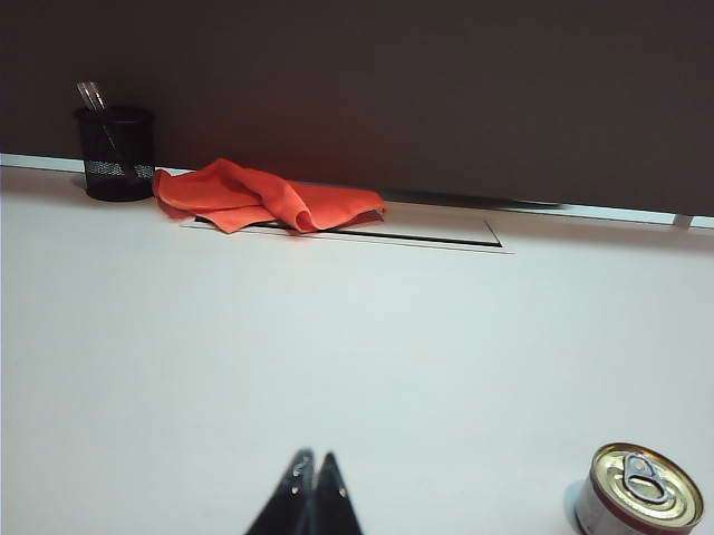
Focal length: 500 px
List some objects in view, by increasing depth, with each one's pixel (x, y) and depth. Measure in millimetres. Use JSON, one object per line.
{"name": "metal tin can", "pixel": [629, 488], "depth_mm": 262}
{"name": "black mesh pen holder", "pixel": [117, 147], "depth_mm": 619}
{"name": "pen", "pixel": [89, 91], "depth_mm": 631}
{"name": "red cloth", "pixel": [228, 194], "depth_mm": 660}

